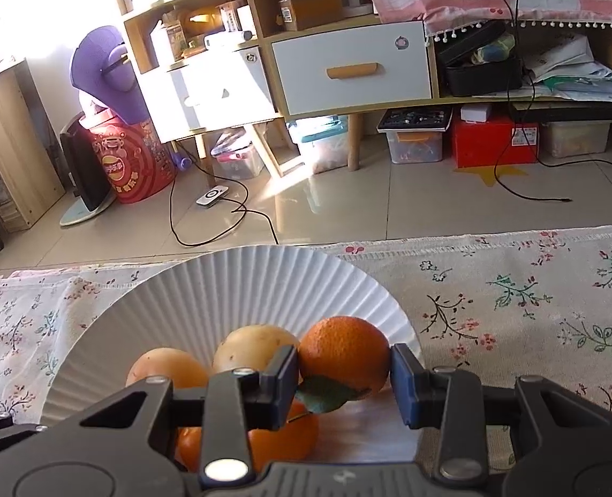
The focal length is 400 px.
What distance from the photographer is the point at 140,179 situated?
125.0 centimetres

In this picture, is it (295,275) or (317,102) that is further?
(317,102)

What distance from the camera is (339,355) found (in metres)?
0.136

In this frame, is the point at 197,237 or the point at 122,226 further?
the point at 122,226

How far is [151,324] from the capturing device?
0.239m

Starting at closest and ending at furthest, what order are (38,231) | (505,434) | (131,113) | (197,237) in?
(505,434)
(197,237)
(131,113)
(38,231)

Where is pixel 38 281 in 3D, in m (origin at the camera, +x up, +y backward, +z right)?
(-0.035, -0.388, -0.314)

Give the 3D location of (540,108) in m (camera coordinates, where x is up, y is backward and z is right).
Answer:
(0.351, -0.812, 0.566)

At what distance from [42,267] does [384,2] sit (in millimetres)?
1287

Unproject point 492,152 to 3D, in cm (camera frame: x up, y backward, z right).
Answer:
(24.9, -92.0, 47.3)

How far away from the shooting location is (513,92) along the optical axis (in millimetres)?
797

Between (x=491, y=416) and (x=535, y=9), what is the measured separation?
961 millimetres

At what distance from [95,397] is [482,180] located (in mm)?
935

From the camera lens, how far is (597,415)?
57 mm

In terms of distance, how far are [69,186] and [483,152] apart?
174.9cm

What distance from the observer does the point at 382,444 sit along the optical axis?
13.9cm

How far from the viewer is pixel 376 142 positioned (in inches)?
44.40

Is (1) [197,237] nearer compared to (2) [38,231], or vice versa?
(1) [197,237]

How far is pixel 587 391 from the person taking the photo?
0.517ft

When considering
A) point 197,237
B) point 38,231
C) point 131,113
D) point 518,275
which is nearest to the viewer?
point 518,275

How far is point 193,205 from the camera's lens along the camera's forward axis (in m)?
1.139

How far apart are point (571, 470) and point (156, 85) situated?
1153 mm

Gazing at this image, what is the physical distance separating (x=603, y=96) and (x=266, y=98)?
83.4cm
